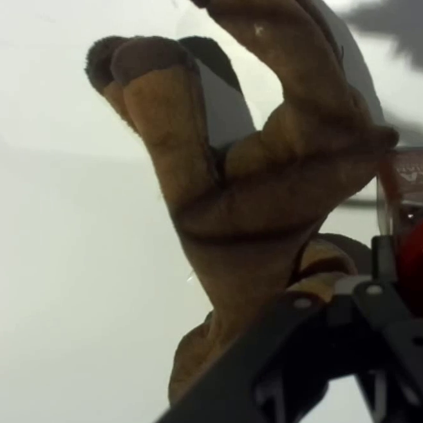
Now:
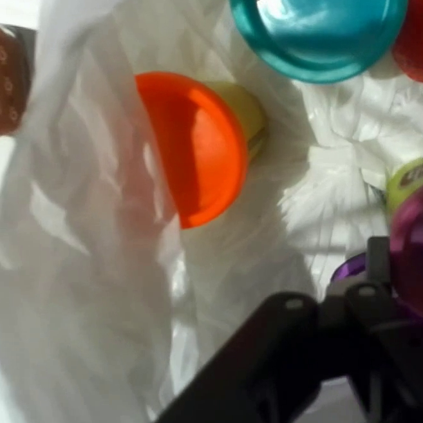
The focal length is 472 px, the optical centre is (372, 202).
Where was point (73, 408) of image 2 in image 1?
out of view
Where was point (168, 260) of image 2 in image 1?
out of view
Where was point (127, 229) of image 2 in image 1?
out of view
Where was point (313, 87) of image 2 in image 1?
out of view
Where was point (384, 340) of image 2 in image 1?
on the gripper
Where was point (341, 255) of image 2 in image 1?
out of view
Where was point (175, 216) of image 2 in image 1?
out of view
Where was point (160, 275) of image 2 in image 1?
out of view
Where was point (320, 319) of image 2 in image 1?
on the gripper
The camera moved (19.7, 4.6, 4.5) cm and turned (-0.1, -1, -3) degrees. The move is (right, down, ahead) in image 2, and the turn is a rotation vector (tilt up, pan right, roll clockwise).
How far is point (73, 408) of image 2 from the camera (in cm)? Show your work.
Match in image 1: out of view, so can't triangulate
Estimated depth ≈ 12.1 cm
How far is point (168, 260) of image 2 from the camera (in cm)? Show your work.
Match in image 1: out of view, so can't triangulate
Estimated depth ≈ 14.6 cm
